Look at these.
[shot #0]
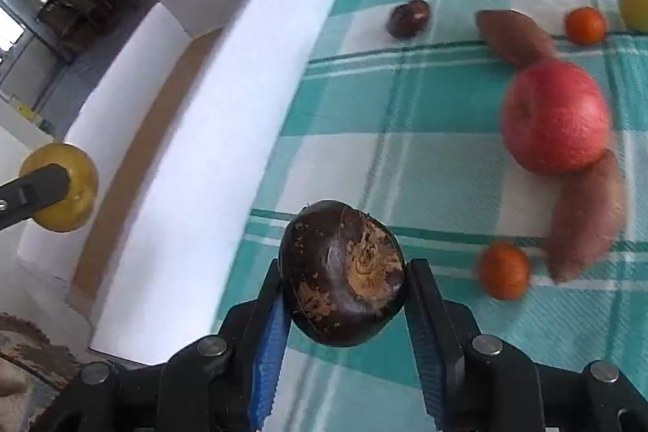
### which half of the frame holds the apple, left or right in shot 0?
right

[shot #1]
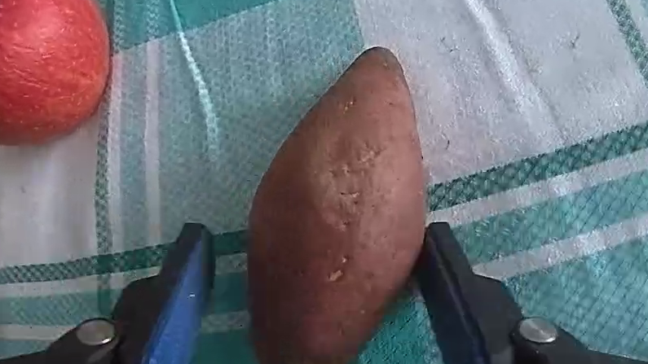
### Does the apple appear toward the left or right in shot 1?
left

